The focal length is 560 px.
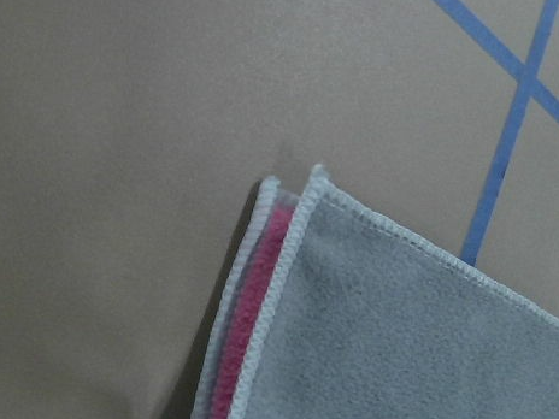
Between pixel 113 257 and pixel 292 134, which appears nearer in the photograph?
pixel 113 257

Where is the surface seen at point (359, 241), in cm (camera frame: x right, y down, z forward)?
(3.0, 1.2, 20.8)

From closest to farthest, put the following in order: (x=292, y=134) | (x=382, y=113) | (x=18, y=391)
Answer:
(x=18, y=391)
(x=292, y=134)
(x=382, y=113)

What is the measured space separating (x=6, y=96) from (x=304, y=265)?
0.107 m

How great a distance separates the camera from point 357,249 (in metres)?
0.207

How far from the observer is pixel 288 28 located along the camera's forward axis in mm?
198

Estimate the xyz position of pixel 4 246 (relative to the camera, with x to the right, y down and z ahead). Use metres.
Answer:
(-0.075, 0.010, 0.151)

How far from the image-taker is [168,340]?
0.174m

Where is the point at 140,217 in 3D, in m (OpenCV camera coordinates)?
(-0.043, 0.002, 0.170)

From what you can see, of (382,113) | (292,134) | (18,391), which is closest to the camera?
(18,391)

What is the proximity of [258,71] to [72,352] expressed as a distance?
108mm

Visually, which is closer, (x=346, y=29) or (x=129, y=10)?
(x=129, y=10)

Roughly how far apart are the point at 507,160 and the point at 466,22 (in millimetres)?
65

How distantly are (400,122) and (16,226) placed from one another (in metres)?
0.146

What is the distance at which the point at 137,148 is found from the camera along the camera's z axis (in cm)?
17.0

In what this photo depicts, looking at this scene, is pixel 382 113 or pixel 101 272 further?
pixel 382 113

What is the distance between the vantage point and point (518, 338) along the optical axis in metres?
0.252

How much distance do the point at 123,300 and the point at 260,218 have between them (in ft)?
0.169

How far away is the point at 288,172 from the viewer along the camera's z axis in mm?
196

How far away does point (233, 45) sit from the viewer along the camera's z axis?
187 mm

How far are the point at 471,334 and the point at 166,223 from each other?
0.139 metres

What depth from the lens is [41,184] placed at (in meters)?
0.156

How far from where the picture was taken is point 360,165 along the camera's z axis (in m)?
0.212
